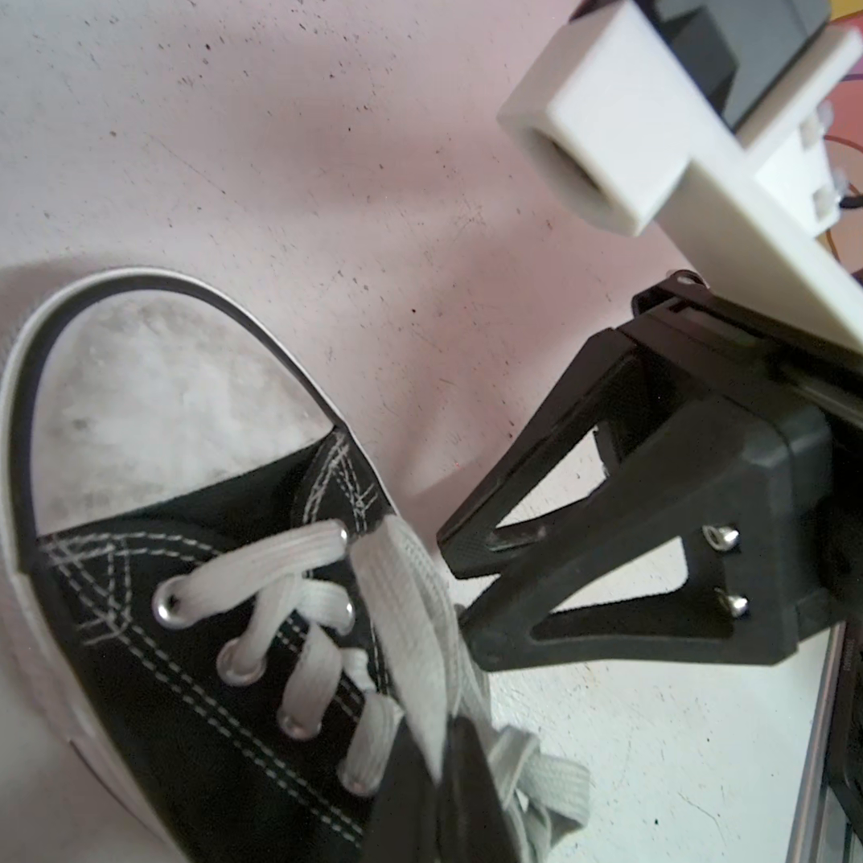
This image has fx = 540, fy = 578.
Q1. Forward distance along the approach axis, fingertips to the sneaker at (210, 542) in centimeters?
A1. 2.8 cm

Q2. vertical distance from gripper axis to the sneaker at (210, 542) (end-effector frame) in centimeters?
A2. 2.1 cm up

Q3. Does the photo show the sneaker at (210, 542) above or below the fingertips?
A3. above

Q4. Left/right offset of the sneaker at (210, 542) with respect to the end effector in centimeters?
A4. 4.6 cm left

